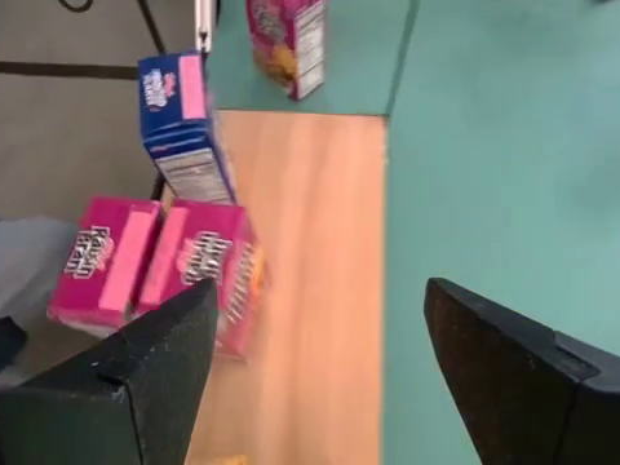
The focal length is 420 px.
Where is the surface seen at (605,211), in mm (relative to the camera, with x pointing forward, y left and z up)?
(419, -284, 21)

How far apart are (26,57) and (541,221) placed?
1.751 m

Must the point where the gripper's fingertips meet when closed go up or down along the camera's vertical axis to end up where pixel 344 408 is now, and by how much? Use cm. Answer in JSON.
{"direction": "down", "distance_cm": 11.0}

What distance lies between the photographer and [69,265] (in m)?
0.218

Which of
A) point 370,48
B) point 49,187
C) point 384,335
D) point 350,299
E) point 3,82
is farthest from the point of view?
point 3,82

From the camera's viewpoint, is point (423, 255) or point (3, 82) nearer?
point (423, 255)

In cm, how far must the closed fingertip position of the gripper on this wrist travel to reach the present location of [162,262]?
13.9

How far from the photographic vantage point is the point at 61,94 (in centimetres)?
138.8

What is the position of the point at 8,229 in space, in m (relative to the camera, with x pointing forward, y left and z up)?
(0.561, 0.412, 0.004)

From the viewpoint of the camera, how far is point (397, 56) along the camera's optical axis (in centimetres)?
52.3

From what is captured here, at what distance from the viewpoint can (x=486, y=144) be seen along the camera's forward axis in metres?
0.460

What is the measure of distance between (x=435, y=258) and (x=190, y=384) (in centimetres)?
35.4

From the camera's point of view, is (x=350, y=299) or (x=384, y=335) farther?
(x=384, y=335)

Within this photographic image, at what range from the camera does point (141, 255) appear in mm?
219

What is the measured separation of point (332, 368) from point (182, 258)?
0.159 metres

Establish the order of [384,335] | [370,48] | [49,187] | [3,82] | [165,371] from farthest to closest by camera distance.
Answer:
[3,82]
[49,187]
[370,48]
[384,335]
[165,371]

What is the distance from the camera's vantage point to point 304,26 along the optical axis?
0.396 m

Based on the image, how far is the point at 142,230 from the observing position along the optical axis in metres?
0.225

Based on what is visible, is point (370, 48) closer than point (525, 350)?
No

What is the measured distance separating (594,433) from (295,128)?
37.2cm

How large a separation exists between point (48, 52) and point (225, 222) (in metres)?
1.670

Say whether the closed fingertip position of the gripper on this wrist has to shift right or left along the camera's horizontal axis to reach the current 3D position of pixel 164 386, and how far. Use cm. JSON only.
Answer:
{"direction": "left", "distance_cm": 3.0}

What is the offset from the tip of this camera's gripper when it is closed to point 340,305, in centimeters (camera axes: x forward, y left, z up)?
(23.3, -1.8, -4.0)

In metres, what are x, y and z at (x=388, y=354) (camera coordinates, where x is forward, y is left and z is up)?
(0.372, -0.067, -0.105)

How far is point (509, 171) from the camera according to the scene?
44.4cm

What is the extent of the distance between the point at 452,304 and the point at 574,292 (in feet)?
1.143

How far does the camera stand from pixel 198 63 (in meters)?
0.276
